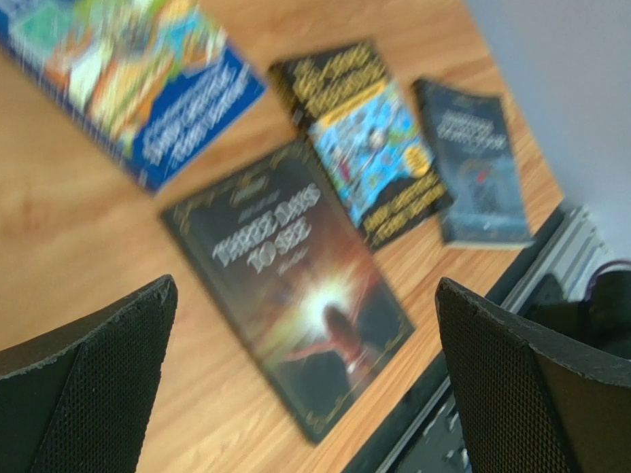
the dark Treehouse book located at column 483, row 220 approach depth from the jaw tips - 268 mm.
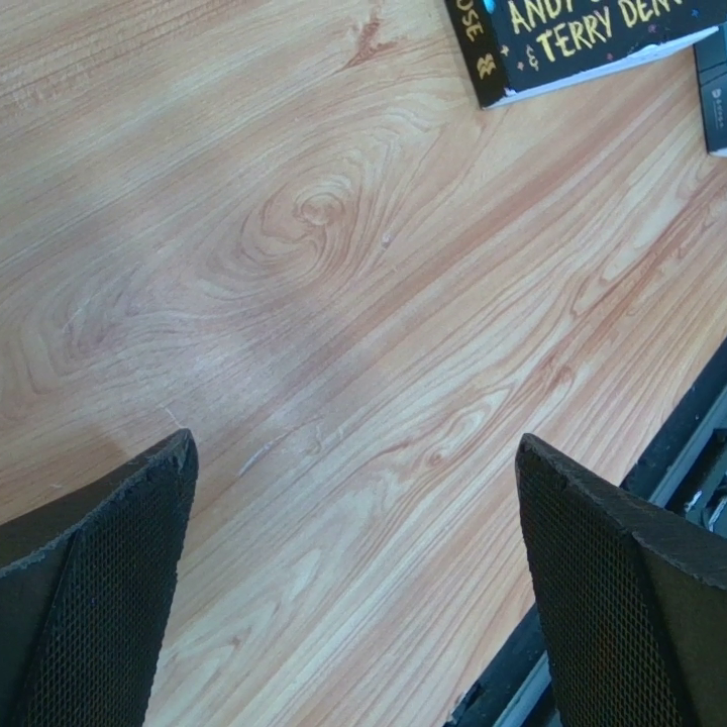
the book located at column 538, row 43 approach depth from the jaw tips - 163 mm.
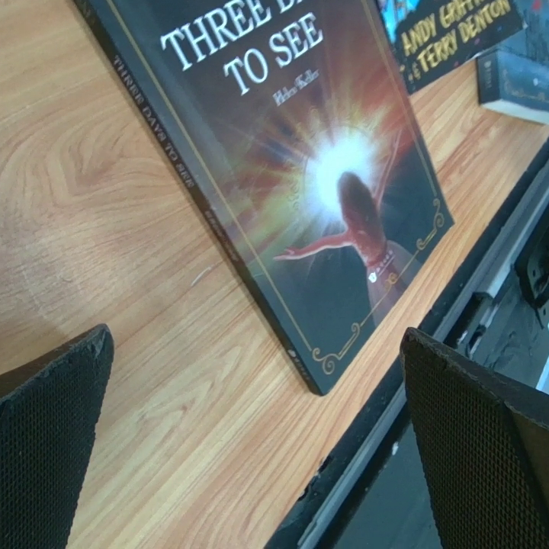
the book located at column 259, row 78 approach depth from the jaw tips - 114 mm.
